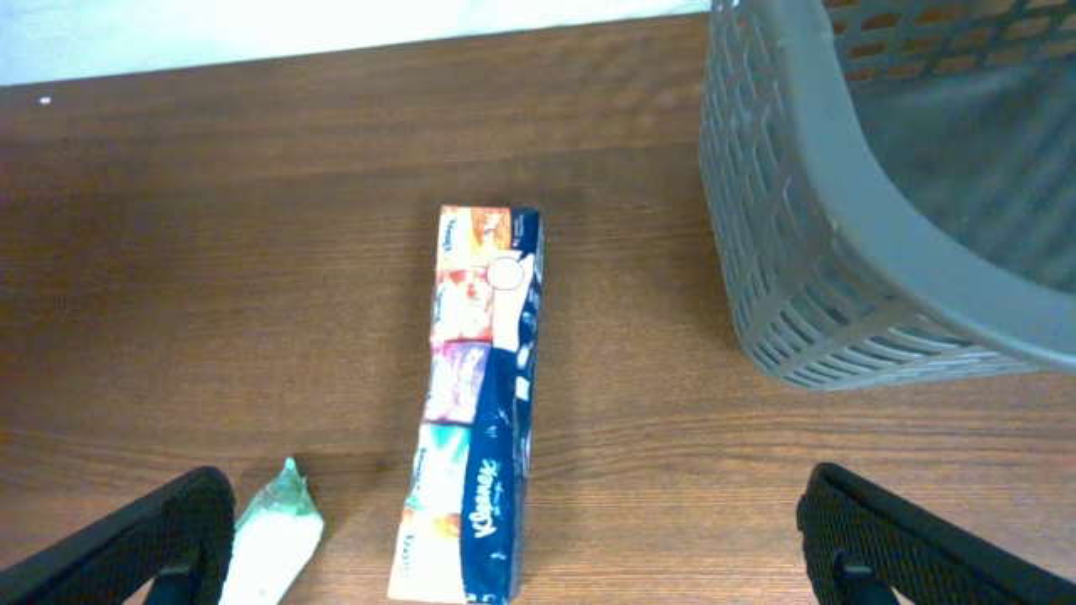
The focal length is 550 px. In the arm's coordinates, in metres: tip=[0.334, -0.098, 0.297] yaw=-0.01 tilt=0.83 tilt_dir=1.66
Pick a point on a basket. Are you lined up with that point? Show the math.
Basket: at (886, 148)
Where the gripper would land if lowered straight down: (583, 513)
Gap right in the picture: about 0.238 m
Gap up in the picture: about 0.263 m
Picture right, in the arm's axes = (cos(yaw), sin(yaw)) = (cos(-0.01), sin(-0.01)) = (1.000, -0.010)
Picture up, in the arm's axes = (-sin(yaw), cos(yaw)) = (0.010, 1.000)
Move = gap right * picture right + gap up * picture up = 0.238 * (1.000, -0.010) + 0.263 * (0.010, 1.000) = (0.241, 0.261) m
New position = tip + move = (0.334, -0.098) + (0.241, 0.261) = (0.575, 0.163) m
Length of the move = sqrt(0.241^2 + 0.261^2) = 0.355 m
Lined up (within 0.02 m)? 0.355 >= 0.02, so no
